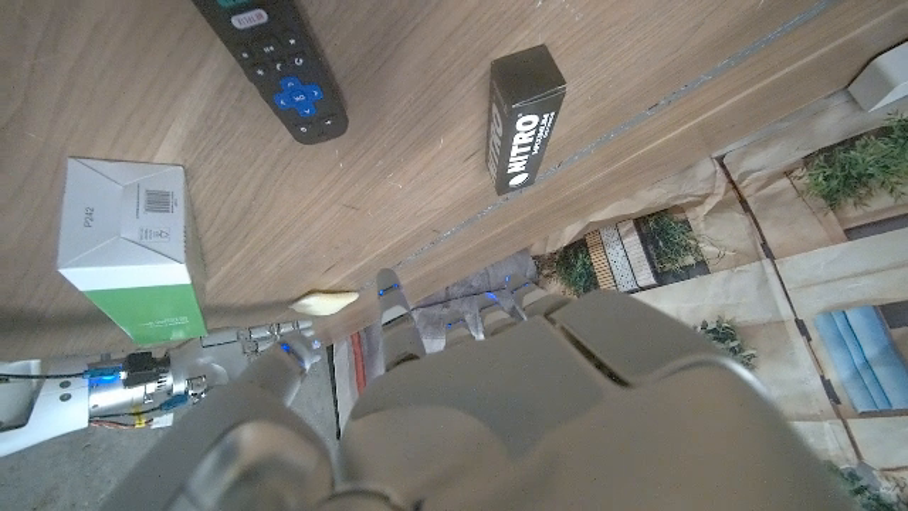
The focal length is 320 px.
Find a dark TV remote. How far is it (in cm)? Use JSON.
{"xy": [260, 26], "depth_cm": 15.5}
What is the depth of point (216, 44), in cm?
17.6
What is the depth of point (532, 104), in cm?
22.7
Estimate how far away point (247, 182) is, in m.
0.279
